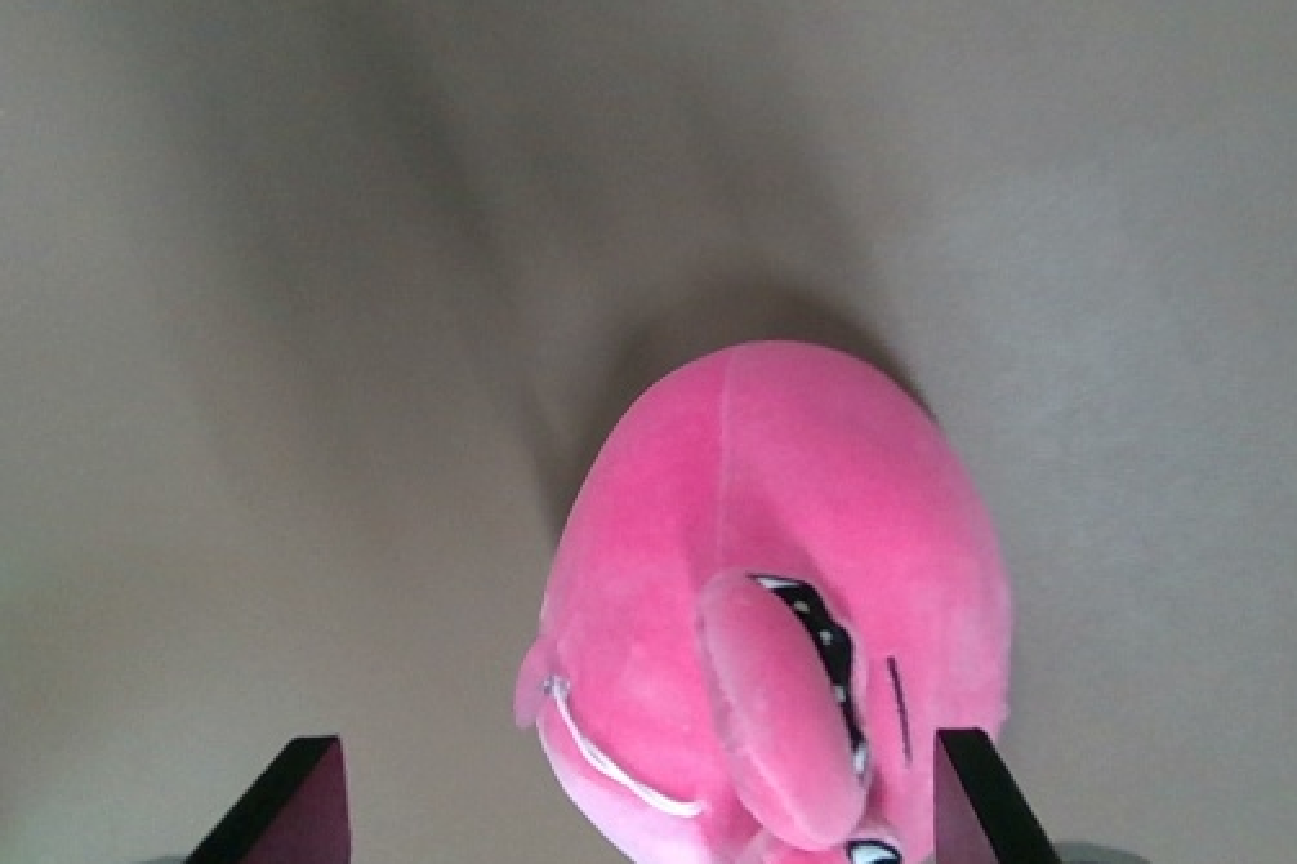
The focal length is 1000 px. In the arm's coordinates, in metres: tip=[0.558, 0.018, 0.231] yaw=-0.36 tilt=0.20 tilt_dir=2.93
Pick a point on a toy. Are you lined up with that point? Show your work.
Toy: pixel (780, 602)
Going straight down, the gripper lands at: (713, 608)
Error right in the picture ≈ 0.015 m
Error up in the picture ≈ 0.000 m
Picture right, in the arm's axes = (cos(yaw), sin(yaw)) = (cos(-0.36), sin(-0.36)) = (0.936, -0.352)
Picture up, in the arm's axes = (-sin(yaw), cos(yaw)) = (0.352, 0.936)
Move = error right · picture right + error up · picture up = 0.015 · (0.936, -0.352) + 0.000 · (0.352, 0.936) = (0.014, -0.005) m
New position = tip + move = (0.558, 0.018) + (0.014, -0.005) = (0.572, 0.013) m
Length of the move = √(0.014² + (-0.005)²) = 0.015 m
Lined up (within 0.02 m)? 0.015 < 0.02, so yes
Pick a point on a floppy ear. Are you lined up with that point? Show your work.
Floppy ear: pixel (780, 723)
Going straight down, the gripper lands at: (713, 608)
Error right in the picture ≈ 0.017 m
Error up in the picture ≈ -0.018 m
Picture right, in the arm's axes = (cos(yaw), sin(yaw)) = (cos(-0.36), sin(-0.36)) = (0.936, -0.352)
Picture up, in the arm's axes = (-sin(yaw), cos(yaw)) = (0.352, 0.936)
Move = error right · picture right + error up · picture up = 0.017 · (0.936, -0.352) + (-0.018) · (0.352, 0.936) = (0.010, -0.023) m
New position = tip + move = (0.558, 0.018) + (0.010, -0.023) = (0.568, -0.005) m
Length of the move = √(0.010² + (-0.023)²) = 0.025 m
Lined up (within 0.02 m)? 0.025 ≥ 0.02, so no
